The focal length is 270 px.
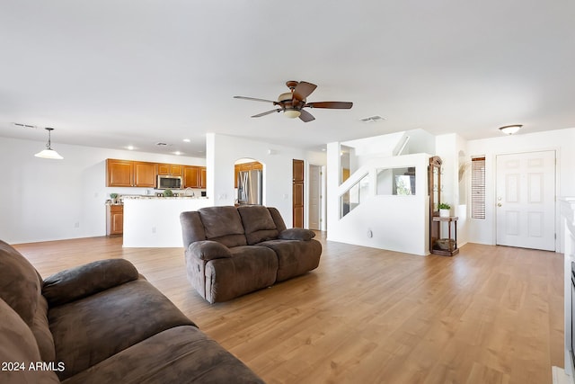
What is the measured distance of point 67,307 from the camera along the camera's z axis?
1567 millimetres

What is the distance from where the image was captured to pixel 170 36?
204 centimetres

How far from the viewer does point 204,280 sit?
2.77 metres

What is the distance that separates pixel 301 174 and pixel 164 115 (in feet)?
14.1

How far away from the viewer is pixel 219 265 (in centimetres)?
270

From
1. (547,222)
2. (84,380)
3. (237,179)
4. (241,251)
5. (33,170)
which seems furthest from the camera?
(237,179)

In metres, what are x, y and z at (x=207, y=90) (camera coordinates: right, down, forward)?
(-0.93, -1.18, 3.10)

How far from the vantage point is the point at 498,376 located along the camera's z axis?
1.70 m

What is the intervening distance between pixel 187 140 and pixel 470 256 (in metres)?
6.11

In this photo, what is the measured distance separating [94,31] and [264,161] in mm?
4467

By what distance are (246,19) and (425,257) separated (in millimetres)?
4565

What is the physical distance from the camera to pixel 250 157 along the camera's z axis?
19.9 ft

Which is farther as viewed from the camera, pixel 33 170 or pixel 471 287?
pixel 33 170

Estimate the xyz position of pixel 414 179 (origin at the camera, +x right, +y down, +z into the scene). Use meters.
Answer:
(2.40, -0.24, 5.05)

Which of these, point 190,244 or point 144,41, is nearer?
point 144,41

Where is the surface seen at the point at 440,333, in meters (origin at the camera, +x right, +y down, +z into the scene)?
(1.26, 1.16, 2.20)

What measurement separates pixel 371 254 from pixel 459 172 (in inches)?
116

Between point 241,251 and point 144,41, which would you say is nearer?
point 144,41

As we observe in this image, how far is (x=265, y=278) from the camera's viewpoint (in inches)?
121

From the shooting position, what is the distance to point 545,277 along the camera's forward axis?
3580 mm

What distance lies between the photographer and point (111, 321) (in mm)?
1365

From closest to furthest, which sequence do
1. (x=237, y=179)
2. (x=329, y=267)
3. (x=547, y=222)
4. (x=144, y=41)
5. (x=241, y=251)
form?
(x=144, y=41) < (x=241, y=251) < (x=329, y=267) < (x=547, y=222) < (x=237, y=179)

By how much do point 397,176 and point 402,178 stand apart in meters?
0.11
